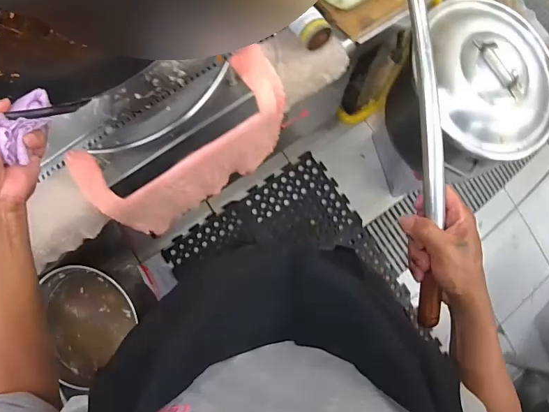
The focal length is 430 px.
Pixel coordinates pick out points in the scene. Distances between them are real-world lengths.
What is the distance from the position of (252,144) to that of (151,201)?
19.4 centimetres

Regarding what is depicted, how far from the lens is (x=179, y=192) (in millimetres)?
736

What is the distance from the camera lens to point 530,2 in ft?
4.678

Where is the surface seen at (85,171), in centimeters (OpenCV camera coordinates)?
(-28.4, -4.8, 60.0)

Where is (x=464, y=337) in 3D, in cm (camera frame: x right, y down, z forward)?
(20.7, 14.5, 41.8)

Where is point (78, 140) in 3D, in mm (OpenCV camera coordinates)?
(-331, -107, 668)

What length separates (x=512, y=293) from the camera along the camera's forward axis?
1.343 metres

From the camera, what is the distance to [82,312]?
0.848 meters

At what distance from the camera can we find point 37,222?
0.590 metres

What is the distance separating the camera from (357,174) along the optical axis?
137.5 centimetres

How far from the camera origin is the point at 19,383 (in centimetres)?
32.2

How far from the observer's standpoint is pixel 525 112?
2.496ft

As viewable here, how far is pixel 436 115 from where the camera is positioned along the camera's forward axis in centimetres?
42.7
